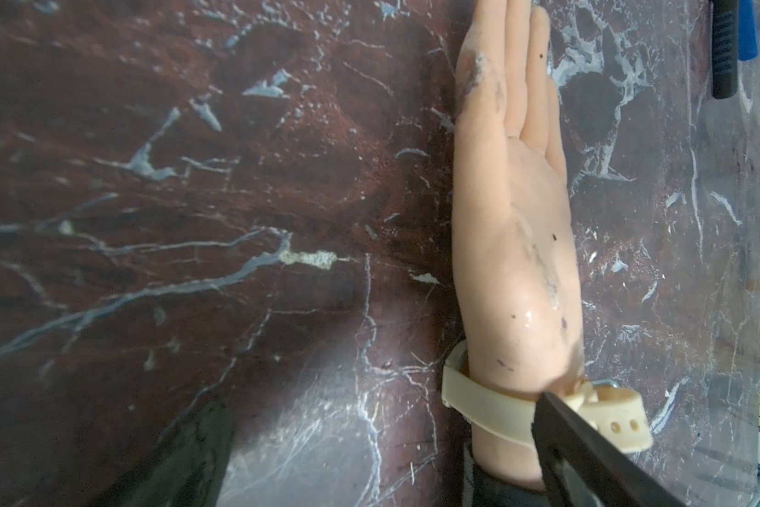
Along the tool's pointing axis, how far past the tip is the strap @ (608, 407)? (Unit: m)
I'd say 0.007 m.

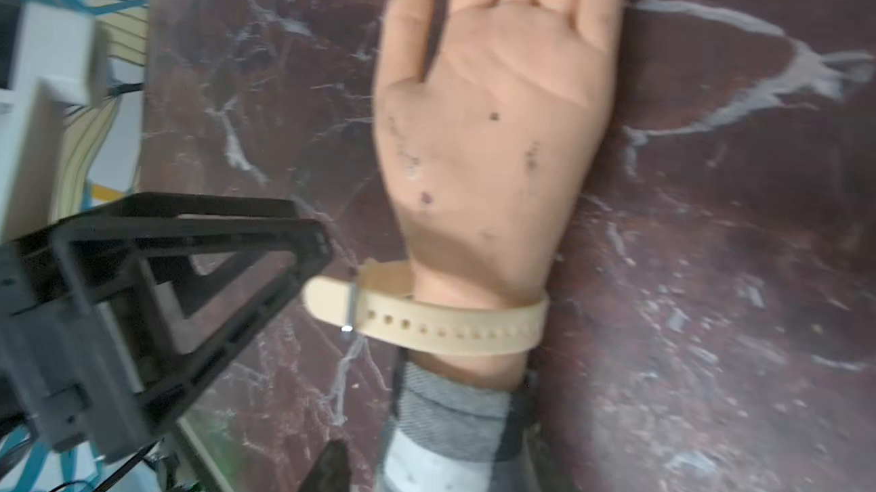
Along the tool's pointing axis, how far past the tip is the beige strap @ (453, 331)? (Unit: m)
I'd say 0.052 m.

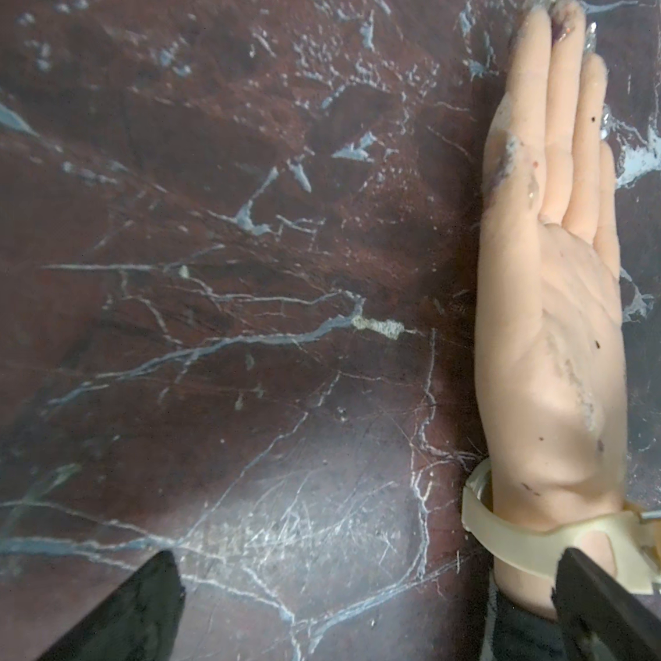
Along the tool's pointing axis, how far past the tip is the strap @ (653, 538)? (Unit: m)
I'd say 0.023 m.

